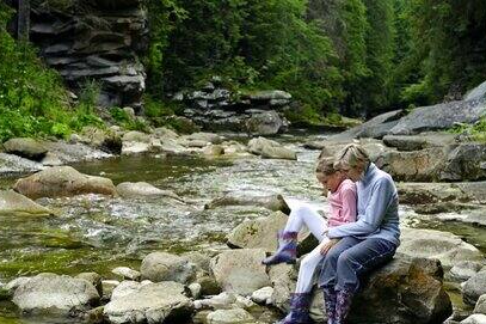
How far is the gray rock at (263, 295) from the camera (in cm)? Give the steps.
Edge pixels: (250, 295), (272, 295)
Real size ≈ 19.5 cm
Size in the image = 272 − 250 = 22 px
Focal length ≈ 700 px
Depth = focal length × real size / size in the image = 700 × 19.5 / 22 = 620.5 cm
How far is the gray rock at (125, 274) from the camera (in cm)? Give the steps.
Edge pixels: (112, 269), (140, 276)
Real size ≈ 29.3 cm
Size in the image = √((140 − 112)² + (276 − 269)²) = 29 px
Depth = focal length × real size / size in the image = 700 × 29.3 / 29 = 707.2 cm
